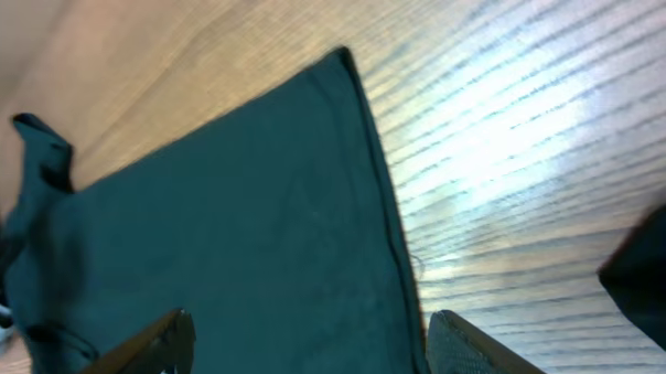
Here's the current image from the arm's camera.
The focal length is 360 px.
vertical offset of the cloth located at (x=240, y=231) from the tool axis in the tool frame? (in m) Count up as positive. -0.068
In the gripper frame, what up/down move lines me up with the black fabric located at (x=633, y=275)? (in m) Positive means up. -0.020
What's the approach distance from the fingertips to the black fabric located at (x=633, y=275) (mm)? 50
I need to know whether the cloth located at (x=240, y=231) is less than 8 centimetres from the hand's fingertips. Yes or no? no
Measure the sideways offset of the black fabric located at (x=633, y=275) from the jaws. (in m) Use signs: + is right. 0.135
